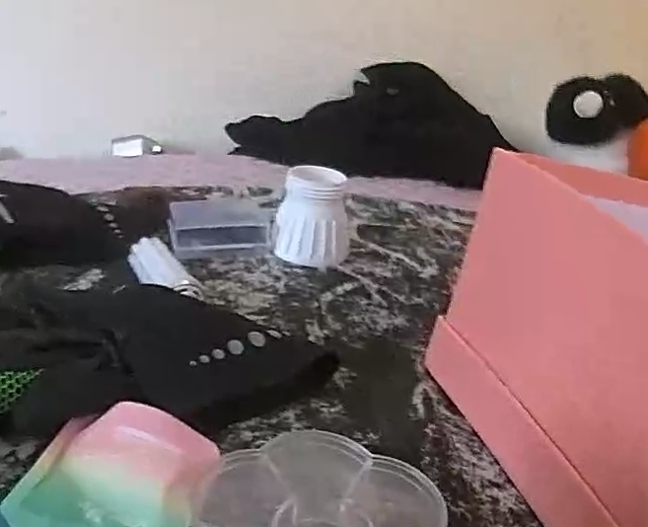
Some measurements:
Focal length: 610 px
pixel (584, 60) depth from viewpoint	74.4 centimetres
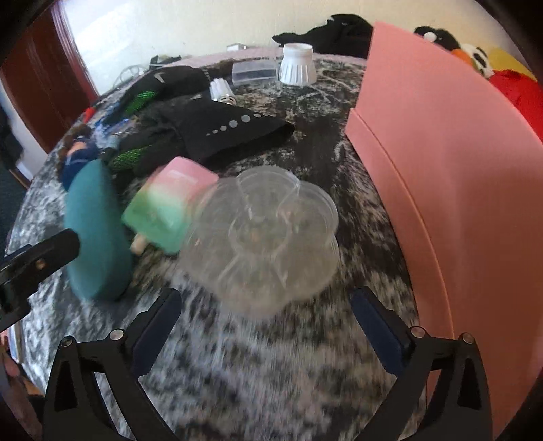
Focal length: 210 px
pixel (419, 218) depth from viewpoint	10.8 centimetres
